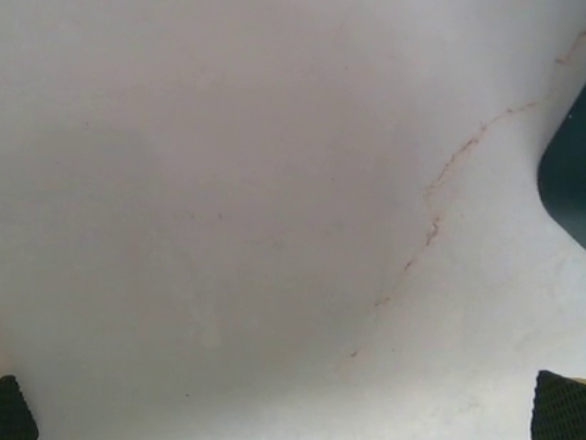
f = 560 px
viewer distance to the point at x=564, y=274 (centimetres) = 13
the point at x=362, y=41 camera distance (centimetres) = 11
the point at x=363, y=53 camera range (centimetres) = 11
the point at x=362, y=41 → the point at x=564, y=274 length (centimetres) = 7
